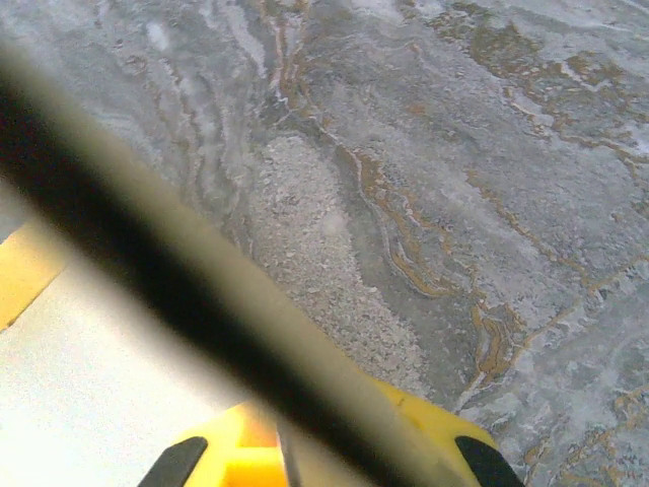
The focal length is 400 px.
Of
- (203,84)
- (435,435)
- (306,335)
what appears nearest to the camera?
(435,435)

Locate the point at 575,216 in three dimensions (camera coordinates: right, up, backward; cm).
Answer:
(10.9, 1.2, -17.2)

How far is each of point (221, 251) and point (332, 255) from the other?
0.069 meters

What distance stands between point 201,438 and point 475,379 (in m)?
0.134

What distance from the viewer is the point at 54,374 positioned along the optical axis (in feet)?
0.752

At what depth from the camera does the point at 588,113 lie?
0.182 metres

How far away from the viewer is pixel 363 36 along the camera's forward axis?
0.753 feet

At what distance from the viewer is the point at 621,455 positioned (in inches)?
5.73

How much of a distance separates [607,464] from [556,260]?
0.258ft

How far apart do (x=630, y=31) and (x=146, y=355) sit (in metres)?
0.295

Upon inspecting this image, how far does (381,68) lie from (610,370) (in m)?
0.181

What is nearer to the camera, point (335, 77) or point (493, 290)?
point (493, 290)

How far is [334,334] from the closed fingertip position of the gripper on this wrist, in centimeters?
9.5

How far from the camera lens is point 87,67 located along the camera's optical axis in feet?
0.960

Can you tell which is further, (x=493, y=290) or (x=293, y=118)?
(x=293, y=118)

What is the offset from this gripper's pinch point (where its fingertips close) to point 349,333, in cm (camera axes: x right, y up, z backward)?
(1.0, -0.7, -9.3)

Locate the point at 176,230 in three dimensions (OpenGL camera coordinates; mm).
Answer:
(-91, 8, -241)

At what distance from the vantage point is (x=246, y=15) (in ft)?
0.854

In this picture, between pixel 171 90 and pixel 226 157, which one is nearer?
pixel 226 157

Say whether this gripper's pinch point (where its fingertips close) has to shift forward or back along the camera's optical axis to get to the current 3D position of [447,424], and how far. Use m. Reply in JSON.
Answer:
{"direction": "back", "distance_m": 0.027}

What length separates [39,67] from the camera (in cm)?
31.0

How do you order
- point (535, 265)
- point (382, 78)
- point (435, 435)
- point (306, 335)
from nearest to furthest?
1. point (435, 435)
2. point (535, 265)
3. point (306, 335)
4. point (382, 78)

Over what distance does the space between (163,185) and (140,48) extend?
0.117 meters

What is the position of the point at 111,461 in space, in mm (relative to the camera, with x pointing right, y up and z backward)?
(-111, -112, -202)

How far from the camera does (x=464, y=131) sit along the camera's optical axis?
19.7 cm

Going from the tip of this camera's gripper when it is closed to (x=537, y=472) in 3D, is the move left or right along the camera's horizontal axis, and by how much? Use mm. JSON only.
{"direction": "right", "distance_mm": 81}

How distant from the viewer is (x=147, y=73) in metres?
0.273
